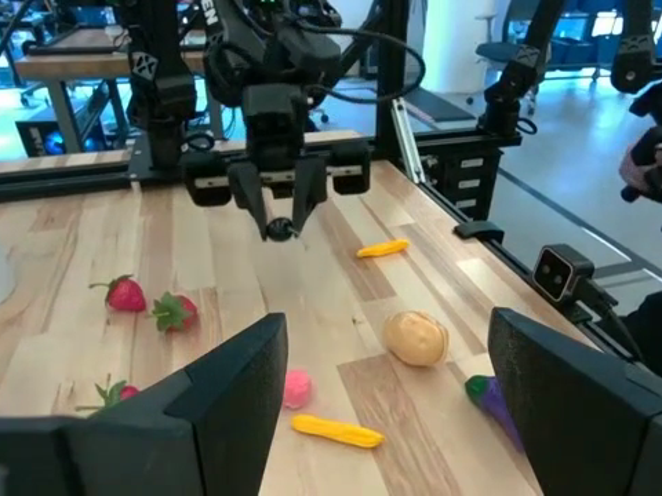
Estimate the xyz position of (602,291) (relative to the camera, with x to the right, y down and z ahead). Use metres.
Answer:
(0.250, 0.040, 0.402)

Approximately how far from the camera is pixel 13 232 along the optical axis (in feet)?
1.88

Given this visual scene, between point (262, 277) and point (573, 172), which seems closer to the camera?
point (262, 277)

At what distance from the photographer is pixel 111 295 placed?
0.43 metres

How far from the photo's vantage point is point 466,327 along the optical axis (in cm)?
41.9

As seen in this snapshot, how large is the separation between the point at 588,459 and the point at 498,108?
2.824 feet

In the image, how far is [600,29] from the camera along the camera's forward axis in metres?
4.81

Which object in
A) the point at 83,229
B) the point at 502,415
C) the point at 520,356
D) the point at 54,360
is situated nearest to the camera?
the point at 520,356

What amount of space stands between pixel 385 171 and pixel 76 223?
46.4 centimetres

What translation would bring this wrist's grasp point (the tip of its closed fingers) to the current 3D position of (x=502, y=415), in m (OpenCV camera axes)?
(0.112, 0.103, 0.212)

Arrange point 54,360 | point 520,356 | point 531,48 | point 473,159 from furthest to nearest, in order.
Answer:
point 473,159 > point 531,48 > point 54,360 > point 520,356

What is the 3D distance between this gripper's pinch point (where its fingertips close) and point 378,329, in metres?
0.31

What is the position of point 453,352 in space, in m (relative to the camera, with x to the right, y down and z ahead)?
(0.108, 0.092, 0.390)

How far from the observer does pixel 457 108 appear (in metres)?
4.49

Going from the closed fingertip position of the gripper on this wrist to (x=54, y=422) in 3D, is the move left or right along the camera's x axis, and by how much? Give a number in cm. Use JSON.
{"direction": "left", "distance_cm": 3.6}

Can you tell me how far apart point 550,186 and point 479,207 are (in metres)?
2.24

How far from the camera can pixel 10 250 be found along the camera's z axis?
53.7 centimetres

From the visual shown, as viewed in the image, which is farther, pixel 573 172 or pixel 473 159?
pixel 573 172

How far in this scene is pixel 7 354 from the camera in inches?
15.35

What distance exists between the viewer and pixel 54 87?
5.492 feet

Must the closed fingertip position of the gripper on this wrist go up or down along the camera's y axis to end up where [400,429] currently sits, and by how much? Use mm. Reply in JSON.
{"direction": "down", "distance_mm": 113}

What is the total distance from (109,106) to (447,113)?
115.03 inches

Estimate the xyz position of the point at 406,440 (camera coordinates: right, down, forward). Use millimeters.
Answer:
(54, 138, 316)

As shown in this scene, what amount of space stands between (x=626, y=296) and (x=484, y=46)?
3740mm

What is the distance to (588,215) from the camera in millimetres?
2482

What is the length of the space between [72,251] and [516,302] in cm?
50.5
